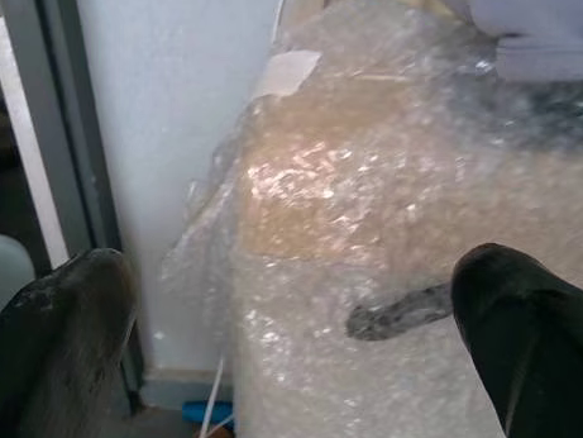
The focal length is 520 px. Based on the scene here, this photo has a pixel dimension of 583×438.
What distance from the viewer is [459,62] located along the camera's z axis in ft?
0.78

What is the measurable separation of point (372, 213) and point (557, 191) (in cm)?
7.3

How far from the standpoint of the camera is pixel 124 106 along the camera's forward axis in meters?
0.74

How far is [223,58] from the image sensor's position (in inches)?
27.25

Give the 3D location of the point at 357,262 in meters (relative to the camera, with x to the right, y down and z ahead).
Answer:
(0.029, 0.020, 0.230)

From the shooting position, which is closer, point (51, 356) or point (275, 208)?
point (51, 356)

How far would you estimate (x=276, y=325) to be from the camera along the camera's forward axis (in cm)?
25.4

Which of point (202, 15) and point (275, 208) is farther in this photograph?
point (202, 15)

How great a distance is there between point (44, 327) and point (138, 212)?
775mm

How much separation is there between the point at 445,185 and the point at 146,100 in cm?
60.6

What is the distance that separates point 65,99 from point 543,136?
644mm

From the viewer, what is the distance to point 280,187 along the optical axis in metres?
0.23

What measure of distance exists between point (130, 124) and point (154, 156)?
57 mm

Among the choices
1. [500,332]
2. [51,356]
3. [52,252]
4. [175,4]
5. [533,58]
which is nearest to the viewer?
[51,356]

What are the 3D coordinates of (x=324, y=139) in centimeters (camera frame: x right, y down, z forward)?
(1.4, -3.5, 23.0)

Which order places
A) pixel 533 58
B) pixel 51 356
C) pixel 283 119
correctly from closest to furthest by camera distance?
pixel 51 356, pixel 533 58, pixel 283 119

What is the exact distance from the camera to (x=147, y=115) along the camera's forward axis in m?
0.74

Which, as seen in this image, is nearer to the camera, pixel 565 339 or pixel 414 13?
pixel 565 339

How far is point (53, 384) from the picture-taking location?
6.4cm

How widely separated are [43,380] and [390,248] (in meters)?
0.18

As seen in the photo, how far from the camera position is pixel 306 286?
24.1 cm

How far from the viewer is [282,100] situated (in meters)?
0.25

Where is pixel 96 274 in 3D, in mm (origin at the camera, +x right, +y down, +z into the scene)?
(-33, 9, 84)
